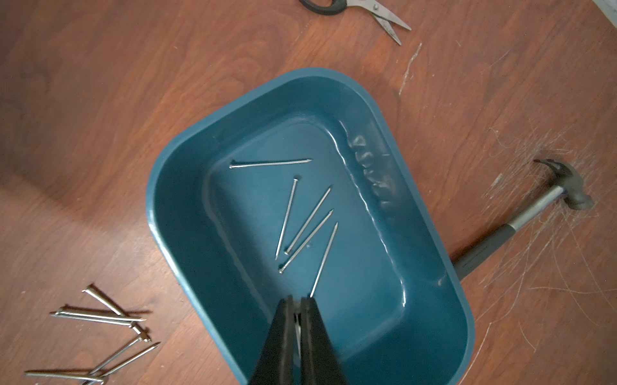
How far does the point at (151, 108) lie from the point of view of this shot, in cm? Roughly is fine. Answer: 18 centimetres
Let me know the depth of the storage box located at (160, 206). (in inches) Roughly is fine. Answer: 5 inches
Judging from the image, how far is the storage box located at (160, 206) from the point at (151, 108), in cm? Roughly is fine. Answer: 10 centimetres
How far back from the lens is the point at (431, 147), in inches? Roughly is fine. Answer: 8 inches
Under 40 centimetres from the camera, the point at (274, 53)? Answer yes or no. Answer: yes
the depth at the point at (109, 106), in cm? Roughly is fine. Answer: 18 centimetres
